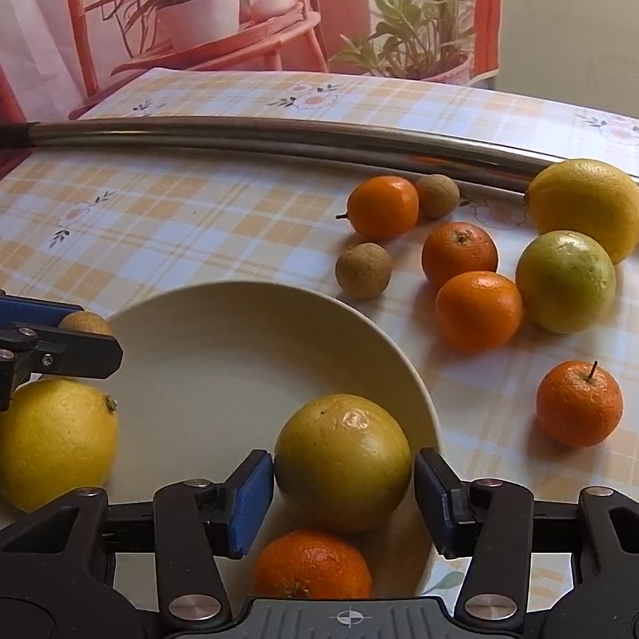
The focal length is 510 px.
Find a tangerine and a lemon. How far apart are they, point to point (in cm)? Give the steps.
Tangerine: pixel (477, 307), depth ~ 20.7 cm
Lemon: pixel (589, 198), depth ~ 21.8 cm
Offset across the image ~ 8.5 cm
Depth offset = 21.8 - 20.7 = 1.1 cm
Total distance = sqrt(offset across the image**2 + depth offset**2) = sqrt(8.5**2 + 1.1**2) = 8.6 cm
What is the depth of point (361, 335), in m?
0.209
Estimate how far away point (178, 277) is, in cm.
28.8
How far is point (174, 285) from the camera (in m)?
0.284
